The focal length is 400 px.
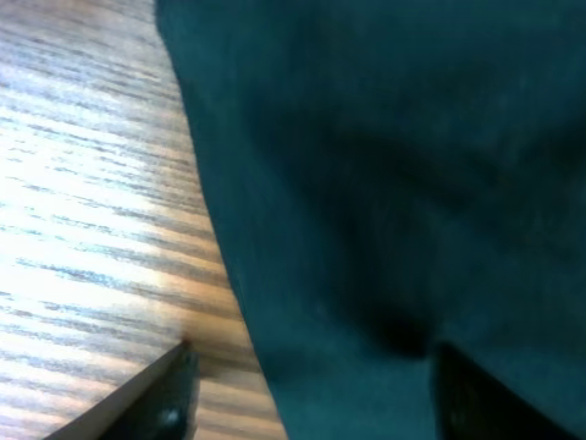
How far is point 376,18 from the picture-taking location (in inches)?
2.57

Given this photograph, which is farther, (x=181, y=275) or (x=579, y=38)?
(x=181, y=275)

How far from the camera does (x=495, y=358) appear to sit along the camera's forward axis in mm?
96

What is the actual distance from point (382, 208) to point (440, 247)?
0.64 inches

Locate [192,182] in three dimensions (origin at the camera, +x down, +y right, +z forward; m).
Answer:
(-0.007, -0.020, 0.079)

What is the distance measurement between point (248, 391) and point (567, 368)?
8.4 cm

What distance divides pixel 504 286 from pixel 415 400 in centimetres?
3.7

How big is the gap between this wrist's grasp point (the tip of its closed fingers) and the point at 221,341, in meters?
0.02

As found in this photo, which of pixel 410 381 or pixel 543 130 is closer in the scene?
pixel 543 130

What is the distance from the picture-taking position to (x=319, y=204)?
0.257 feet

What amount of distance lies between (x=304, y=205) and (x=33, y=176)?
5.1 cm

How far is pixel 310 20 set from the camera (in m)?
0.07

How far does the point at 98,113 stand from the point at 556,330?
11.2 centimetres

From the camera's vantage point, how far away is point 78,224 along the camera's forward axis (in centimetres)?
8.2

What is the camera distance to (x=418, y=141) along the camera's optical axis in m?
0.07

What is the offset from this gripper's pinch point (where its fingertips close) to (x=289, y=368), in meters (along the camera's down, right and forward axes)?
(0.002, -0.006, 0.000)

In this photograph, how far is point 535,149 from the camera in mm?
75

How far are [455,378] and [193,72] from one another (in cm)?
7.6

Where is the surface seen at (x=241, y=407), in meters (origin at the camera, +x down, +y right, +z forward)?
(0.051, -0.014, 0.107)

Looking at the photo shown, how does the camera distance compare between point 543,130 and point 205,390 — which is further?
point 205,390

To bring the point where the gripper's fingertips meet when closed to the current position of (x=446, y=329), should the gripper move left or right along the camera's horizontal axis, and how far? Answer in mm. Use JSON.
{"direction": "right", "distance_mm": 31}

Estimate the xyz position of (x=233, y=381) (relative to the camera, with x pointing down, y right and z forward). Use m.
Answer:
(0.042, -0.015, 0.103)

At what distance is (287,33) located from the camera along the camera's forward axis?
0.07 metres

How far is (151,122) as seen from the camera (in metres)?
0.07
